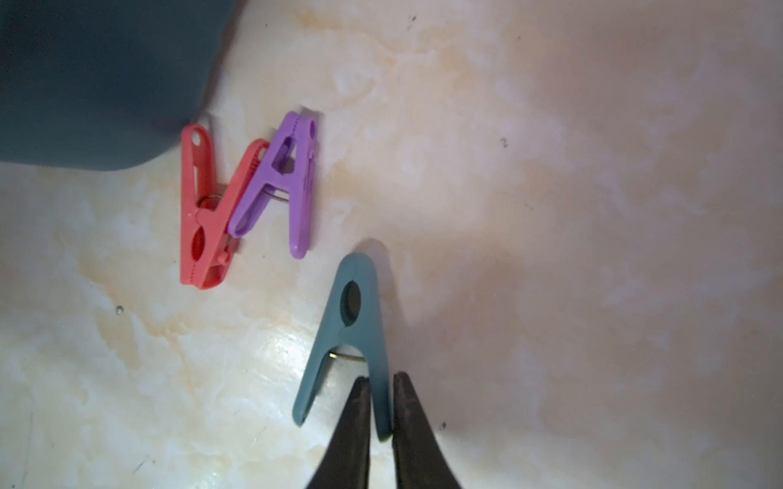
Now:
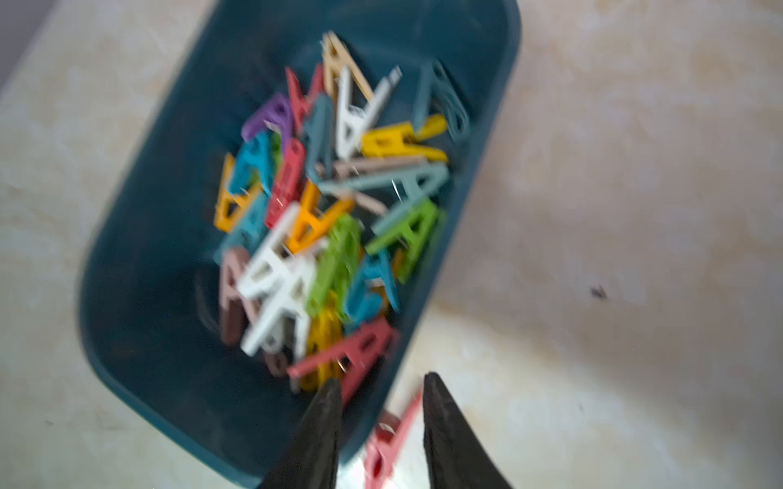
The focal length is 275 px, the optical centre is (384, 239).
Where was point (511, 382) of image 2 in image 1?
[405, 115]
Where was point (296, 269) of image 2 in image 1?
moved
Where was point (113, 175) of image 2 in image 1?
out of view
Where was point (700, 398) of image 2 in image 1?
[668, 105]
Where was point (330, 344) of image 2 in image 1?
moved
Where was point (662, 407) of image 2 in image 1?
[614, 124]
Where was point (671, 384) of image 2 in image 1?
[631, 91]
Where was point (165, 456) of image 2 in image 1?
out of view
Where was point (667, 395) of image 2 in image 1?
[623, 107]
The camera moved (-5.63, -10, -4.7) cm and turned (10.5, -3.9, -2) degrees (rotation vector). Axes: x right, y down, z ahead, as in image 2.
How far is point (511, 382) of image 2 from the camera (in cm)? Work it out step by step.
Match in image 1: (405, 115)
Lens distortion: small, but non-square pixels can throw off triangulation
Depth by eye ~ 15.7 cm
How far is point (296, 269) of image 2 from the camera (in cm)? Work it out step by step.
Match in image 1: it moved, so can't triangulate
Depth by eye ~ 14.7 cm
